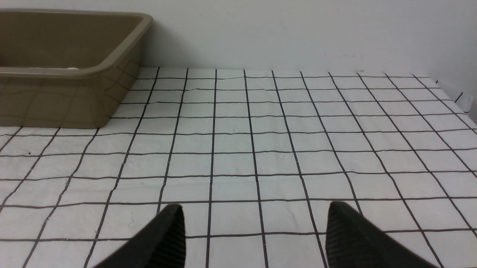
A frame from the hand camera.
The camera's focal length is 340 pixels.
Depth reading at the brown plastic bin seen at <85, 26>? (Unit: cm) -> Approximately 52.8 cm.
